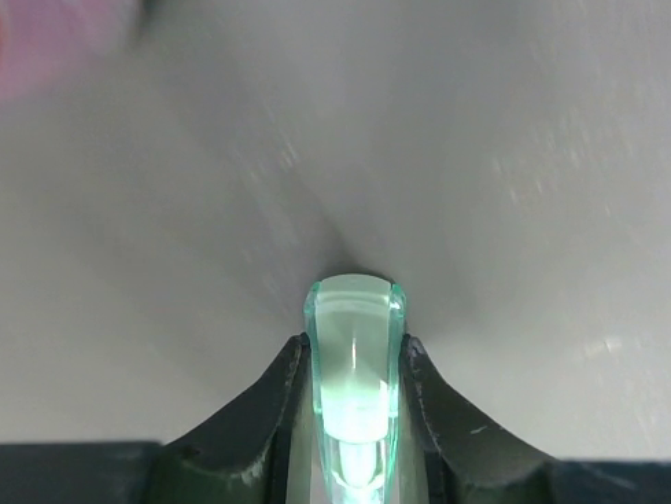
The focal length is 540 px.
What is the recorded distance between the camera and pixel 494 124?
11.9 centimetres

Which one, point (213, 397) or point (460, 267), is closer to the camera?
point (460, 267)

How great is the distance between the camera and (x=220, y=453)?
0.07m

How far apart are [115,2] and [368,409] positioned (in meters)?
0.11

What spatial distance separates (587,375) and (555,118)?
7.7 cm

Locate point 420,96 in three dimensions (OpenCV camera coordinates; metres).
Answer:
(0.019, -0.034, 0.118)

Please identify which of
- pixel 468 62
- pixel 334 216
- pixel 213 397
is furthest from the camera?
pixel 213 397

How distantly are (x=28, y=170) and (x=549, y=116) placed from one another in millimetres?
129

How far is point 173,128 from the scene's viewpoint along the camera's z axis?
12.9 cm

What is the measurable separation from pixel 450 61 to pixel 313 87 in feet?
0.10

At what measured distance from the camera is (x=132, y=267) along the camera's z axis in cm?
15.2

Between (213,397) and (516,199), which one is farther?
(213,397)

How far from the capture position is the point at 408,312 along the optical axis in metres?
0.15

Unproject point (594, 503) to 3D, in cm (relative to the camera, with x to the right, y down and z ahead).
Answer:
(1.5, 1.5, 3.0)

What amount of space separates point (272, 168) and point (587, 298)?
3.44 inches

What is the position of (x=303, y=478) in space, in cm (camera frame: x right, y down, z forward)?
(-0.6, 4.6, 10.6)

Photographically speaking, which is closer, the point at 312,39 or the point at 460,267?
the point at 312,39

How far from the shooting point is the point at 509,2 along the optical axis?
106 mm

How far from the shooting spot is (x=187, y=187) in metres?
0.14

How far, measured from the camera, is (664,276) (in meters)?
0.13

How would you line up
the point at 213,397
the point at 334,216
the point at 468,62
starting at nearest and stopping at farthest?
the point at 468,62
the point at 334,216
the point at 213,397

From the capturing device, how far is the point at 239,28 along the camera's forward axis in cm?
11.6

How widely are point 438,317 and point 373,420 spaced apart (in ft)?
0.11
